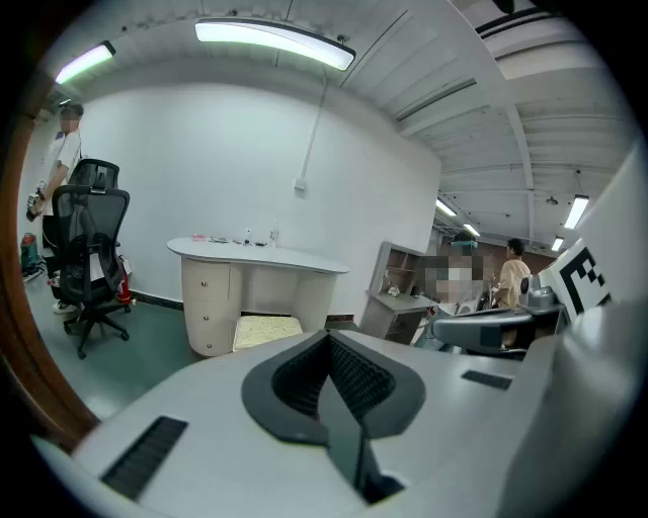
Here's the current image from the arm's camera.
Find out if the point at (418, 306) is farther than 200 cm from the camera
No

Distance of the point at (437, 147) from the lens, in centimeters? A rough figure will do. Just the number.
160

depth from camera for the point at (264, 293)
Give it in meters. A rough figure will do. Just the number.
1.35

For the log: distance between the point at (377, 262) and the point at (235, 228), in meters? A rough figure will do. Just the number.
1.47

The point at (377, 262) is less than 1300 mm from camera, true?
No

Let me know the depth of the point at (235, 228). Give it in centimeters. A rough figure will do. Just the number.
113

